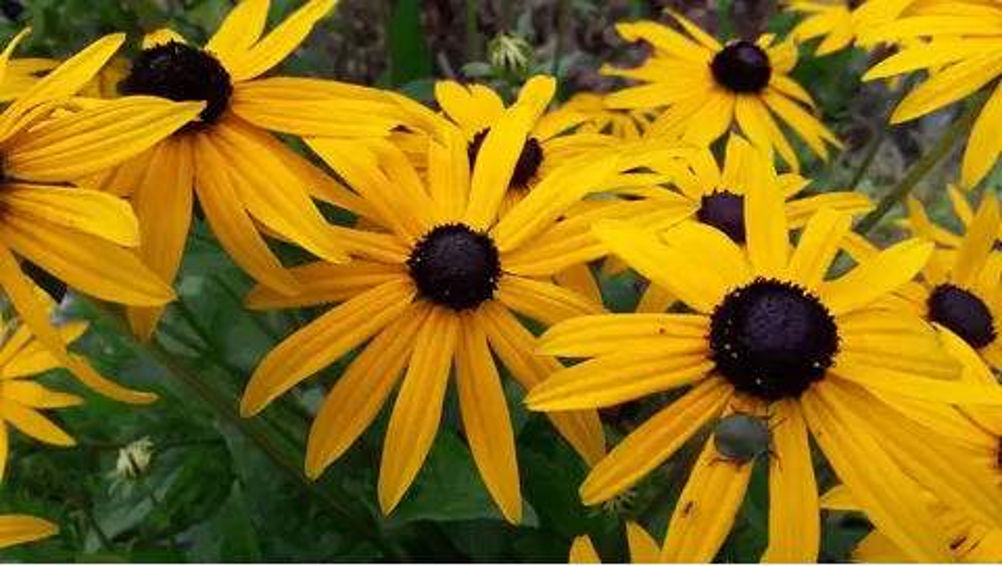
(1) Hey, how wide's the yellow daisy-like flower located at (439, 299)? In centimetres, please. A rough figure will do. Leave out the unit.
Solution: 6
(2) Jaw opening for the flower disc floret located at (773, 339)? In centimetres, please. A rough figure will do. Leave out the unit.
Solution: 2
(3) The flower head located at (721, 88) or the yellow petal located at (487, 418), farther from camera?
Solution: flower head
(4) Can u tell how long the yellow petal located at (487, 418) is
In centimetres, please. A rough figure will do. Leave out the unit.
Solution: 3
